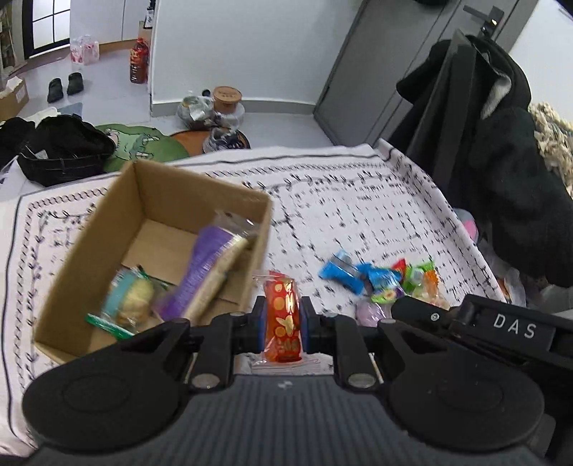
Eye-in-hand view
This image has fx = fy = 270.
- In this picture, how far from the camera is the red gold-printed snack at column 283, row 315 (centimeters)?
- 13.0 cm
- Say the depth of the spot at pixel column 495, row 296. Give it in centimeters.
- 32.6 cm
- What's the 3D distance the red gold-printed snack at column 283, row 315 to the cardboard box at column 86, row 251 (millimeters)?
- 182 mm
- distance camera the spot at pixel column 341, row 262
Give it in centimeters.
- 31.1 cm
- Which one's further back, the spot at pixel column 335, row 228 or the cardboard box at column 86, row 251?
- The spot at pixel column 335, row 228
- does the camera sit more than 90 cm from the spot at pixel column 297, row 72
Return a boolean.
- True
